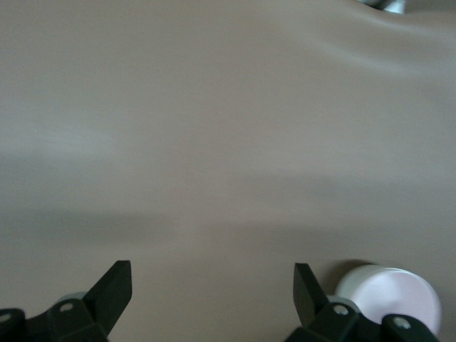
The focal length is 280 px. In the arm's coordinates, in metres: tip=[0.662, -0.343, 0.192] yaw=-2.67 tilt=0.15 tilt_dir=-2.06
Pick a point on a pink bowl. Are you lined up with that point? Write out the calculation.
Pink bowl: pixel (392, 296)
Spot straight below the gripper: (204, 222)
Offset right in the picture ≈ 0.240 m
Offset up in the picture ≈ -0.101 m
Picture right, in the arm's axes = (cos(yaw), sin(yaw)) = (cos(-2.67), sin(-2.67)) = (-0.891, -0.454)
Picture up, in the arm's axes = (-sin(yaw), cos(yaw)) = (0.454, -0.891)
Move = offset right × picture right + offset up × picture up = 0.240 × (-0.891, -0.454) + (-0.101) × (0.454, -0.891) = (-0.260, -0.019) m
Goal = tip + move = (0.662, -0.343) + (-0.260, -0.019) = (0.402, -0.362) m
Length of the move = √((-0.260)² + (-0.019)²) = 0.261 m
Lined up (within 0.02 m)? 0.261 ≥ 0.02, so no
